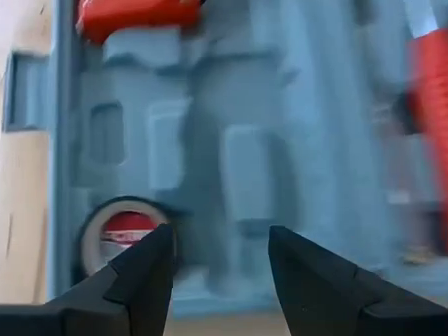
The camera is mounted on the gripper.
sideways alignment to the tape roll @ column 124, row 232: 4.0 centimetres to the left
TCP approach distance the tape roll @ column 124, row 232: 3.0 centimetres
